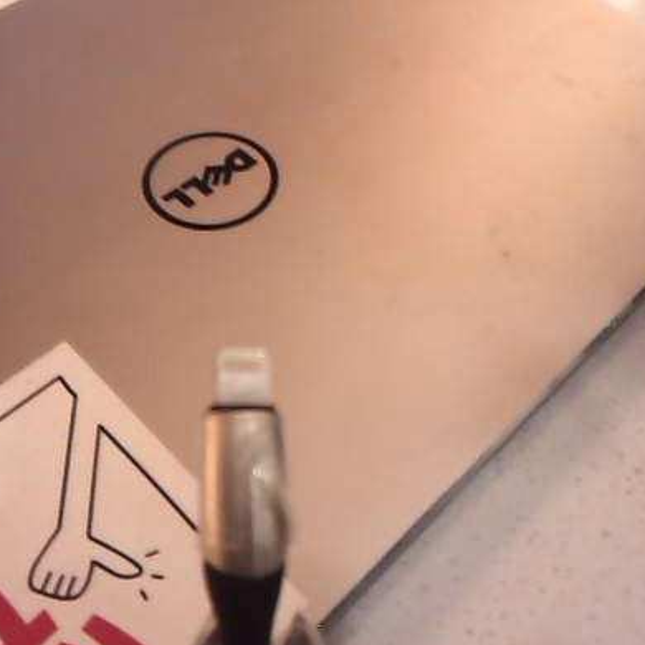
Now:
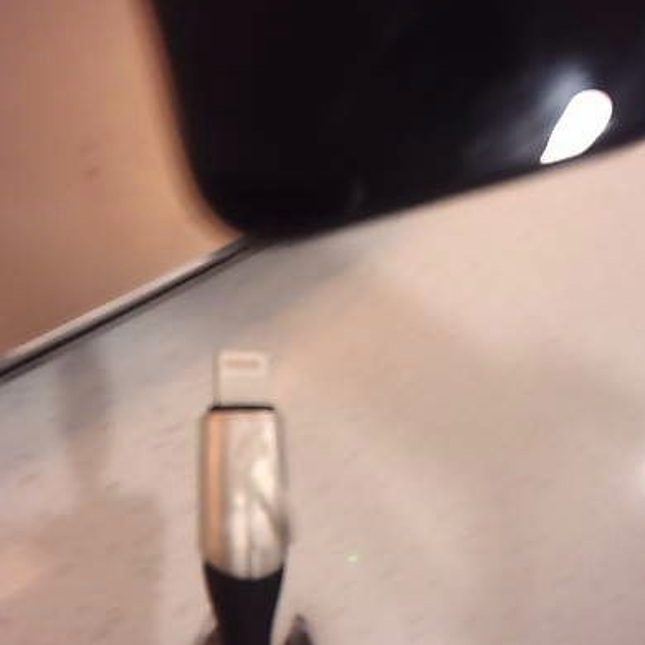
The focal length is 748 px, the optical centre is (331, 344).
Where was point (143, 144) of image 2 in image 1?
[536, 214]
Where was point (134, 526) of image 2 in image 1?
[634, 571]
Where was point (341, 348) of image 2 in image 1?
out of view
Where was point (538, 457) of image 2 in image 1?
out of view
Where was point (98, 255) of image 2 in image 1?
[537, 330]
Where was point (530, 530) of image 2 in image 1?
out of view
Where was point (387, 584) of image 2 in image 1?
out of view
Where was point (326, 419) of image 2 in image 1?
out of view
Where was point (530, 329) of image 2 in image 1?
out of view
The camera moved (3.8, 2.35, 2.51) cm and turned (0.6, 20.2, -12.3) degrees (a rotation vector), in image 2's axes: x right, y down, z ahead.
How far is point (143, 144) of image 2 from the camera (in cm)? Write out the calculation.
Same point in image 1: (536, 214)
Lens distortion: small
With the camera's turn undone = (536, 214) rotated by (-0.6, -20.2, 12.3) degrees = (290, 244)
Parallax in x = 290 - 143 = 147 px
Pixels from centre = 290 - 331 = -41 px
Depth = (focal length * move right - pixels from centre * move ahead) / parallax = (748 * 3.8 - (-41) * 2.51) / 147 = (2842.4 - (-102.91)) / 147 = 2945.31 / 147 = 20.0 cm
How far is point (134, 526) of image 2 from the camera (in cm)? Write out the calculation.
Same point in image 1: (634, 571)
Lens distortion: small
With the camera's turn undone = (634, 571) rotated by (-0.6, -20.2, 12.3) degrees = (306, 594)
Parallax in x = 306 - 134 = 172 px
Pixels from centre = 306 - 331 = -25 px
Depth = (focal length * move right - pixels from centre * move ahead) / parallax = (748 * 3.8 - (-25) * 2.51) / 172 = (2842.4 - (-62.75)) / 172 = 2905.15 / 172 = 16.9 cm
